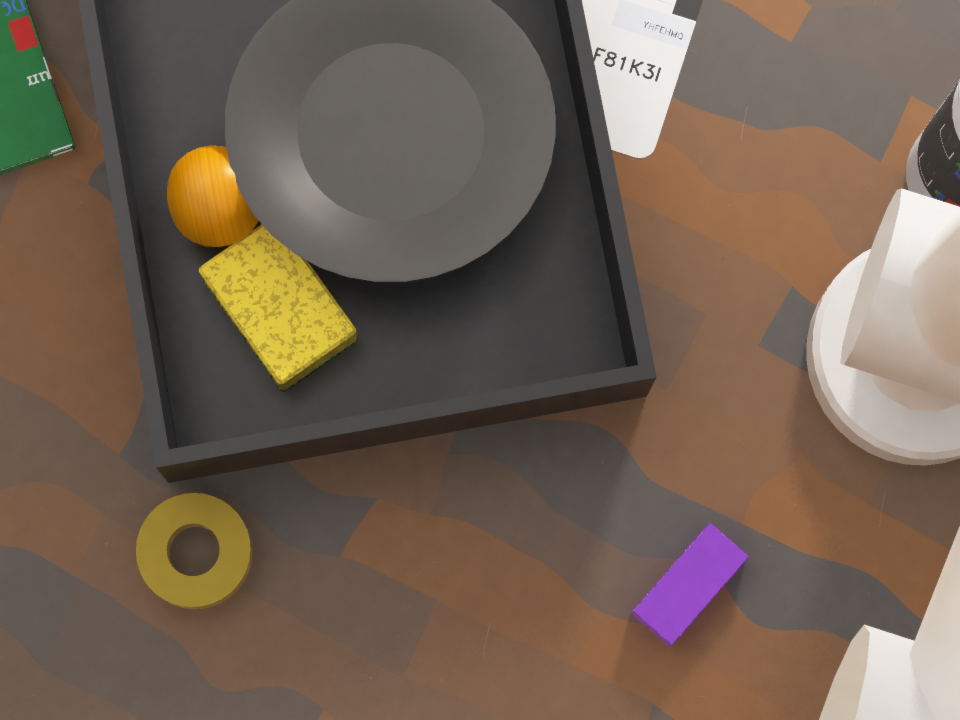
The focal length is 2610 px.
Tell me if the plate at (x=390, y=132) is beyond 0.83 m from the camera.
yes
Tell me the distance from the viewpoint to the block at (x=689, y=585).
1.58 m
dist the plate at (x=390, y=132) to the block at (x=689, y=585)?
0.33 m
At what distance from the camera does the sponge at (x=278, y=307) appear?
1.59 m
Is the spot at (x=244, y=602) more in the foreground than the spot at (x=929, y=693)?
no
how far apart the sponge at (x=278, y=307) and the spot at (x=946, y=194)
0.41 m
